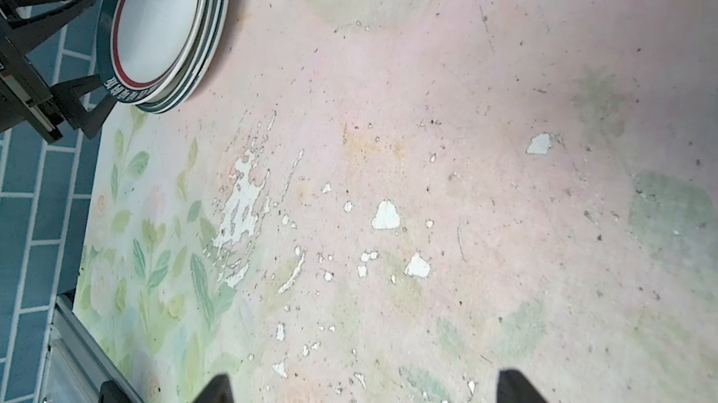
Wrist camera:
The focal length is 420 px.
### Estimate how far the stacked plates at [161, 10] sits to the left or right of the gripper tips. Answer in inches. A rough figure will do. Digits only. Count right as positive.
-8

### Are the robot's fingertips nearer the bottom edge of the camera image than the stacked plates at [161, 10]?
yes

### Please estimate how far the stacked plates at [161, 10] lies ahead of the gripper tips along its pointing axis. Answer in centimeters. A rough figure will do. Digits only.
39

